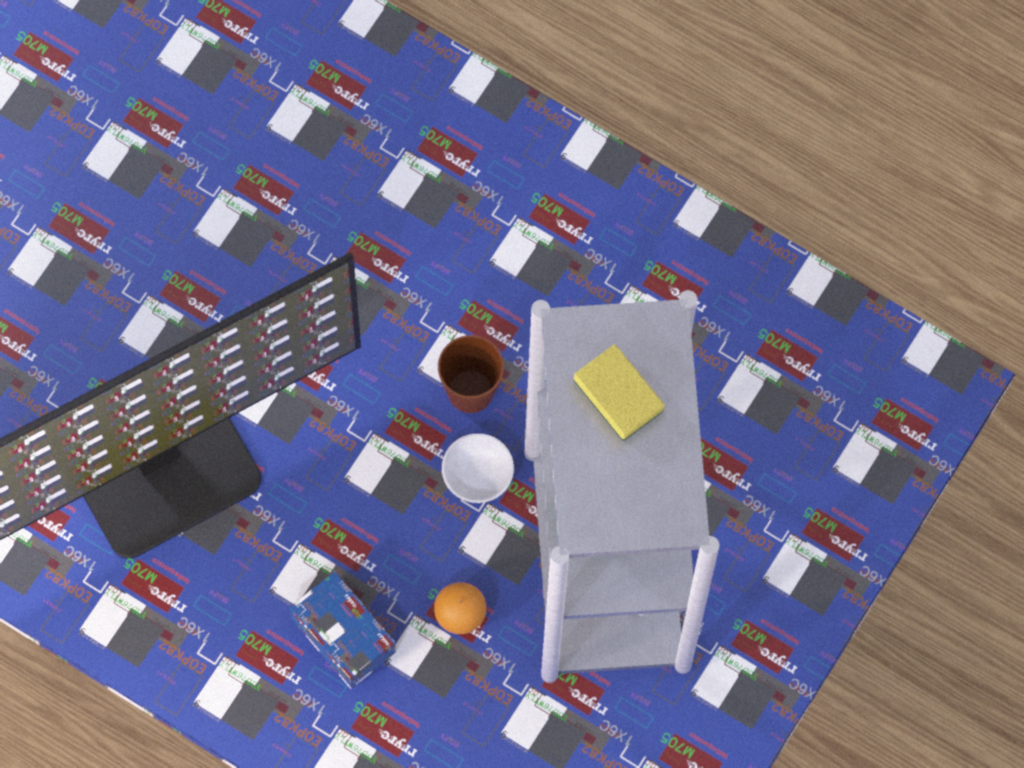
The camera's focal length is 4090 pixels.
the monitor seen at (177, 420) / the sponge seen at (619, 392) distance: 2ft
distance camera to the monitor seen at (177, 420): 17ft
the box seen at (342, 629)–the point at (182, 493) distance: 1ft
